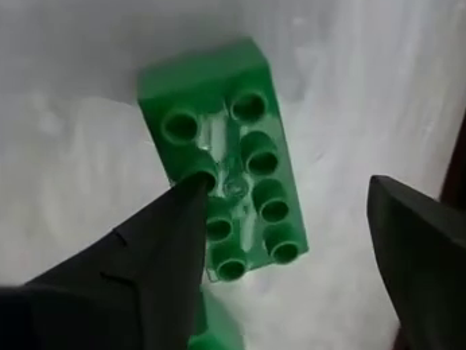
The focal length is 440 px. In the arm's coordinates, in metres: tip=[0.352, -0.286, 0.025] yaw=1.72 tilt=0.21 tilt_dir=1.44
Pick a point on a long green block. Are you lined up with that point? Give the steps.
Long green block: pixel (212, 139)
Going straight down, the gripper lands at: (276, 191)
Gap right in the image ≈ -0.017 m
Gap up in the image ≈ 0.016 m
Image right, in the arm's axes = (cos(yaw), sin(yaw)) = (cos(1.72), sin(1.72)) = (-0.149, 0.989)
Image up, in the arm's axes = (-sin(yaw), cos(yaw)) = (-0.989, -0.149)
Move = gap right × image right + gap up × image up = -0.017 × (-0.149, 0.989) + 0.016 × (-0.989, -0.149) = (-0.013, -0.019) m
Target = tip + move = (0.352, -0.286) + (-0.013, -0.019) = (0.339, -0.305) m
Distance to move = √((-0.013)² + (-0.019)²) = 0.023 m
Lined up (within 0.02 m)? 0.023 ≥ 0.02, so no
